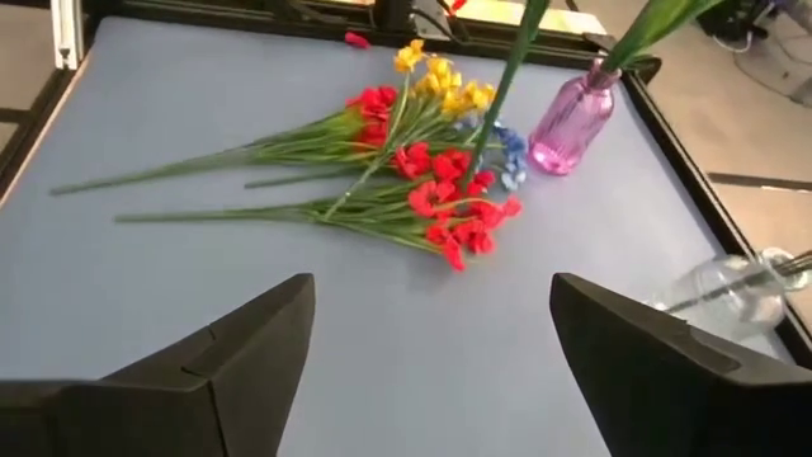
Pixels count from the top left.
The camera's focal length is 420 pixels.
[request] Under 47 cm from my fingertips to the red flower near <433, 192>?
[reply] Yes.
